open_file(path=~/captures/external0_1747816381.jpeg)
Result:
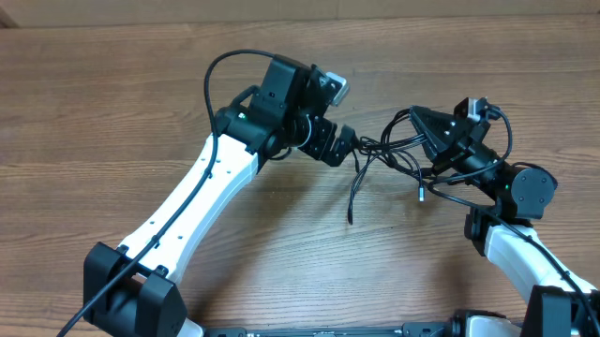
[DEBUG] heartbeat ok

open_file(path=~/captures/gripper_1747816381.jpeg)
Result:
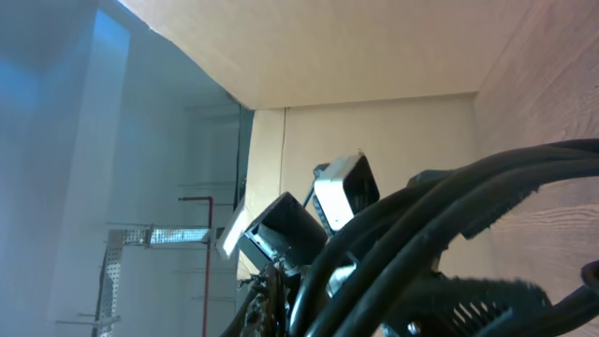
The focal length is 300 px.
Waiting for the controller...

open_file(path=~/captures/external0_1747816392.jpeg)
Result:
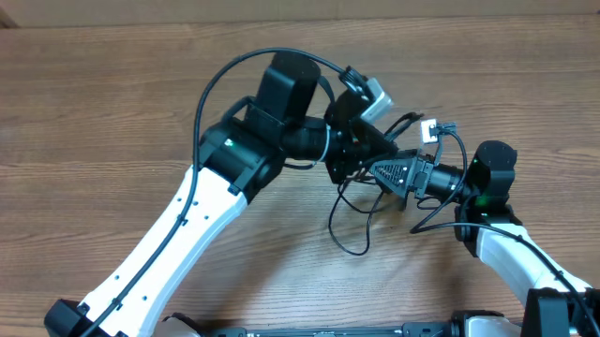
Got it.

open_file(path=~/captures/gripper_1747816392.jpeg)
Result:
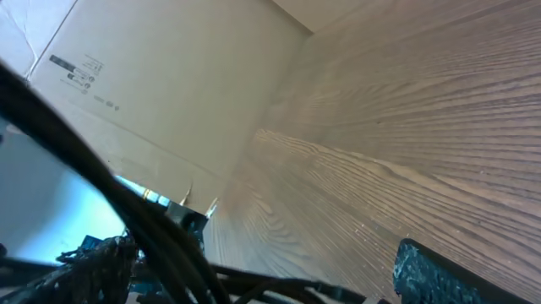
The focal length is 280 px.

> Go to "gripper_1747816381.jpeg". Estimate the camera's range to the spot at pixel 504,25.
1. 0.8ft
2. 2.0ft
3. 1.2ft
2. 2.0ft
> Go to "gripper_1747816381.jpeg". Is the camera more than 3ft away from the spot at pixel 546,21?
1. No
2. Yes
1. No
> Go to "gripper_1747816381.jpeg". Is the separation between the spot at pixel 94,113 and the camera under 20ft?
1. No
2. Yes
2. Yes
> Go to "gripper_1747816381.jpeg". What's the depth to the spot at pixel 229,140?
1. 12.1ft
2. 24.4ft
1. 12.1ft
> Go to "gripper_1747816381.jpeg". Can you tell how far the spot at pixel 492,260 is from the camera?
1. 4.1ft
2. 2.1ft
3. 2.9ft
3. 2.9ft
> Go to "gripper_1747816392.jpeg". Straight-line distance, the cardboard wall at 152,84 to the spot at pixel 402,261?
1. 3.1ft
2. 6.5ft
1. 3.1ft
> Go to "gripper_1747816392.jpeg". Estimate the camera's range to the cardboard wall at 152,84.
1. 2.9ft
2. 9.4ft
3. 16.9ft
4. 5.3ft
1. 2.9ft
